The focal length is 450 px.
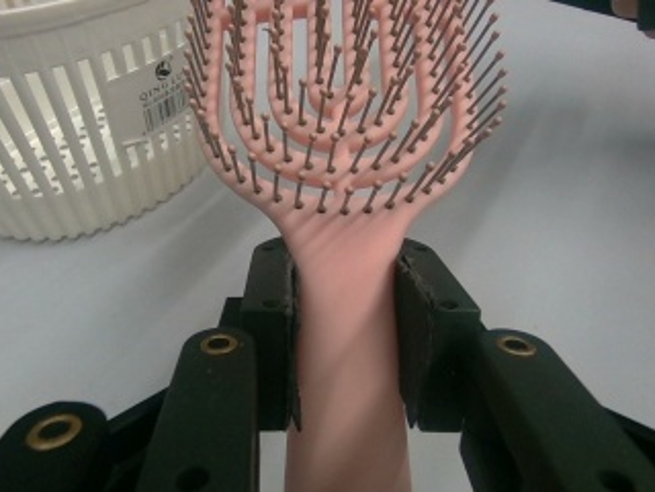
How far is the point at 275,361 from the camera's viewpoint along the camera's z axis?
0.254 feet

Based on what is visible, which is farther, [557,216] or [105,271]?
[557,216]

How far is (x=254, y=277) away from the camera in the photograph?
0.285 feet

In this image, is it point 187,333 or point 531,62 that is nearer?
point 187,333

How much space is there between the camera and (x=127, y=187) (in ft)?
0.617

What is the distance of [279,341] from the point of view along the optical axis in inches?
3.01

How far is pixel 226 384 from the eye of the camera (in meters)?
0.062

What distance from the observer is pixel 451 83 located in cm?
9.4

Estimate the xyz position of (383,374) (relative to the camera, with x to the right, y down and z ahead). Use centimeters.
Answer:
(1.1, 2.5, 8.8)

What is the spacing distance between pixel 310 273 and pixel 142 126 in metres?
0.121

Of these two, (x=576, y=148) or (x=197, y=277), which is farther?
(x=576, y=148)

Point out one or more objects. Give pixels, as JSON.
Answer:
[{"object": "basket", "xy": [21, 113]}]

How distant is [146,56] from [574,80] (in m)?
0.321

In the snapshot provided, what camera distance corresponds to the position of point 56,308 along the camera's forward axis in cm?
17.5

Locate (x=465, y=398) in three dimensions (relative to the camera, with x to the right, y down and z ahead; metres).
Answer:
(0.023, 0.026, 0.077)

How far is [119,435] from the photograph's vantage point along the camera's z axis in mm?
63

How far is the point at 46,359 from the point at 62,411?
0.415 feet

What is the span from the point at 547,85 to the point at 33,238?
13.82 inches
